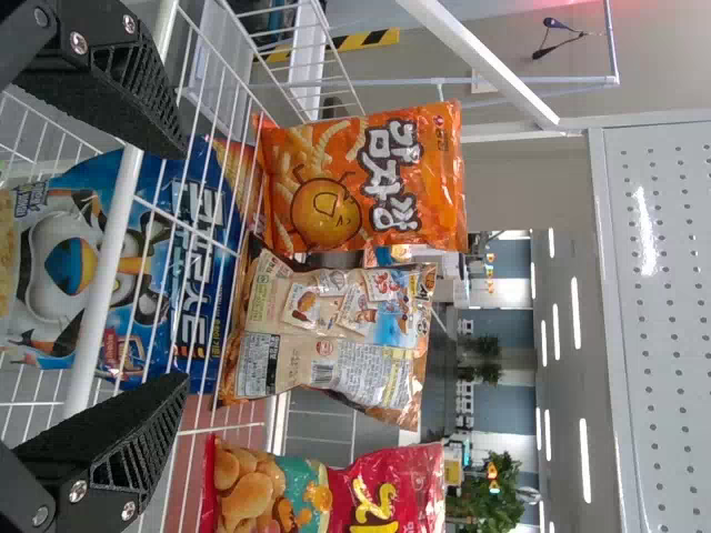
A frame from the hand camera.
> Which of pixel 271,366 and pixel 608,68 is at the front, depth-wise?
Pixel 271,366.
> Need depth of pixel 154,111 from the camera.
0.138m.
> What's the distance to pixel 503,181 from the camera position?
1.855m.
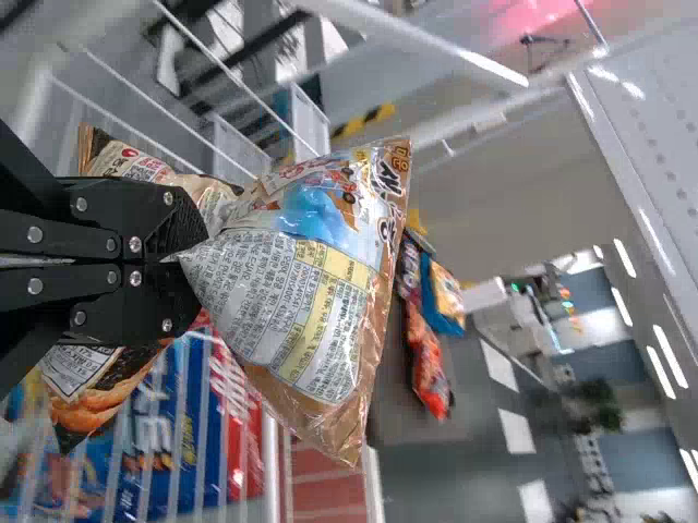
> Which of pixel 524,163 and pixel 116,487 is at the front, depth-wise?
Pixel 116,487.
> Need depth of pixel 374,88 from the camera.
2.105m.
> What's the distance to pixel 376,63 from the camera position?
2.154m.
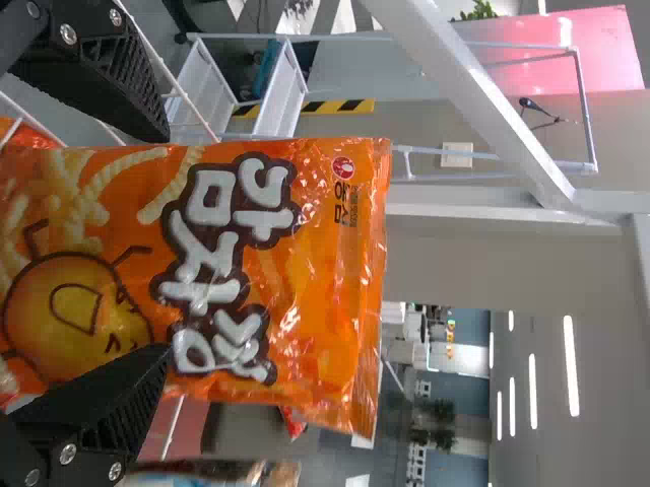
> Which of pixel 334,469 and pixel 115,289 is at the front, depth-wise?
Pixel 115,289.
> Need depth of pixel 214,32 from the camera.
1.884m.
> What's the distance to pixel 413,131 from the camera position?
1.689m.
